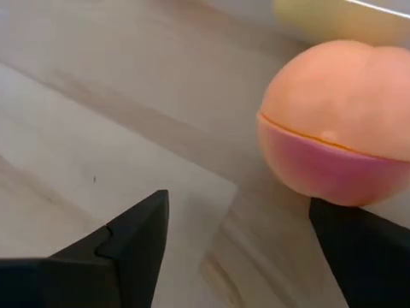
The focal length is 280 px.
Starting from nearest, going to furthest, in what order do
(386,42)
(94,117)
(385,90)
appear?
(385,90)
(386,42)
(94,117)

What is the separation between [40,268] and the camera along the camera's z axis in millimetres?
36

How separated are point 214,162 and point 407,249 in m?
0.07

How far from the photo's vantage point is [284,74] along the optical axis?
82 millimetres

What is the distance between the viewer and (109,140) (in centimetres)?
13.4

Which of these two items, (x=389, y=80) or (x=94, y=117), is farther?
(x=94, y=117)

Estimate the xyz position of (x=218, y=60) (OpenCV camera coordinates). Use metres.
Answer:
(0.006, -0.042, 0.126)

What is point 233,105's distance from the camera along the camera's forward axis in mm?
121

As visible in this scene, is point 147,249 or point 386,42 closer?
point 147,249

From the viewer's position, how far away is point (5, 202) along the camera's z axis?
14.5 centimetres

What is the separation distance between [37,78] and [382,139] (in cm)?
16.3

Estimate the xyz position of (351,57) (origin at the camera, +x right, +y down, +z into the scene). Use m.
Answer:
(0.040, -0.027, 0.075)

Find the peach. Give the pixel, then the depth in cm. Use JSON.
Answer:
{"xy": [356, 122], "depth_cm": 6.9}

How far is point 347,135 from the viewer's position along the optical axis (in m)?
0.07

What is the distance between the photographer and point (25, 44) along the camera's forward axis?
0.16 m

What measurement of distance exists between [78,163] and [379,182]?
0.13m

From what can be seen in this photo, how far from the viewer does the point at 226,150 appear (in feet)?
0.39

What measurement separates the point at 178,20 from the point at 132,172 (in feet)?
0.25
